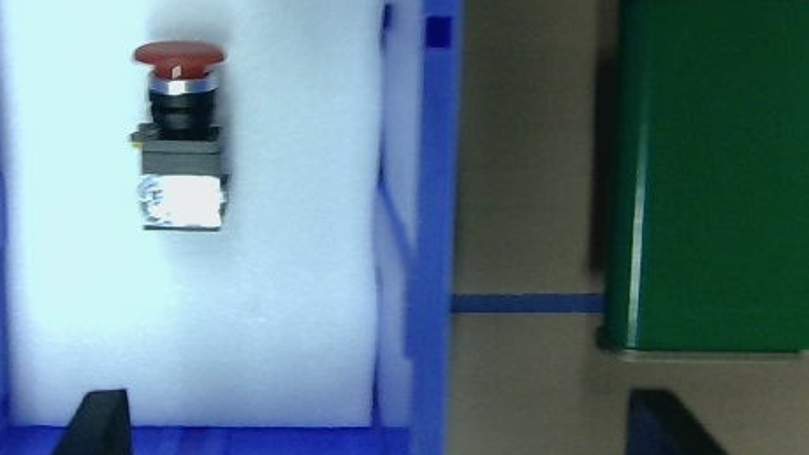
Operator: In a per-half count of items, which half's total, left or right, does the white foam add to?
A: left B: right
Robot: A
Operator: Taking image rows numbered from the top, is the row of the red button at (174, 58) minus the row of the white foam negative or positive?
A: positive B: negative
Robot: B
